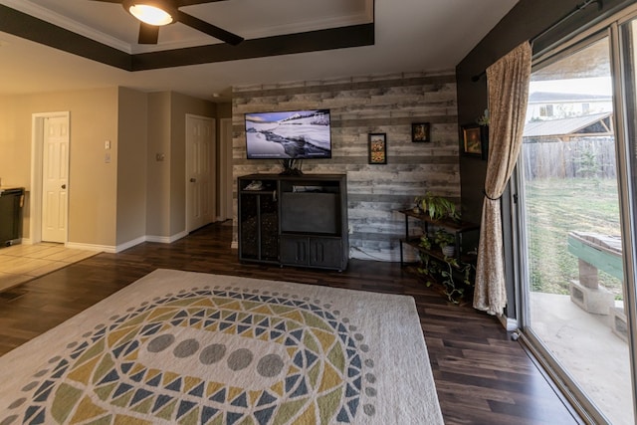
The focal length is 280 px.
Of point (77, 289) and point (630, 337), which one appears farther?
point (77, 289)

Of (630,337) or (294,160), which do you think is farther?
(294,160)

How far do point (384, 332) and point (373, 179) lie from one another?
2.14 meters

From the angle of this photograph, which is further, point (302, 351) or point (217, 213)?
point (217, 213)

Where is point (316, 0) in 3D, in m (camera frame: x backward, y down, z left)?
(-2.40, -1.82, 0.02)

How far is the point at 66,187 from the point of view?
4410mm

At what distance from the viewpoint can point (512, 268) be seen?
224 cm

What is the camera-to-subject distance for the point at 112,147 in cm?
413

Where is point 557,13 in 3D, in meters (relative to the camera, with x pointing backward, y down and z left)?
(-1.62, -1.15, -1.39)

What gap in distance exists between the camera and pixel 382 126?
3670 millimetres

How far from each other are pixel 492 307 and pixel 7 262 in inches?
225

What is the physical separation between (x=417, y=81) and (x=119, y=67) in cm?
362

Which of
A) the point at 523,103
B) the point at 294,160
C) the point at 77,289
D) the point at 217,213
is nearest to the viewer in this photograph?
the point at 523,103

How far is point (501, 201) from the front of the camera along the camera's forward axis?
2297 mm

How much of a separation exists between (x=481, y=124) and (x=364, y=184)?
5.10 feet

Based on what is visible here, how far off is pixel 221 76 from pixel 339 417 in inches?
154

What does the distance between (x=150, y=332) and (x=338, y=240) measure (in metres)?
2.04

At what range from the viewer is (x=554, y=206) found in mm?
1878

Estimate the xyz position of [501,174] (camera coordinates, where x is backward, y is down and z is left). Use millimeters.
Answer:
(-2115, -286, -1381)

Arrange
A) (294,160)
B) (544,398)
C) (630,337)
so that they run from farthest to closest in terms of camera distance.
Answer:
1. (294,160)
2. (544,398)
3. (630,337)

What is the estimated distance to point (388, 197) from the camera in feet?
12.3

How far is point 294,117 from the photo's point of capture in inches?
151

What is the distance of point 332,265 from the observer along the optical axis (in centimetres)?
340
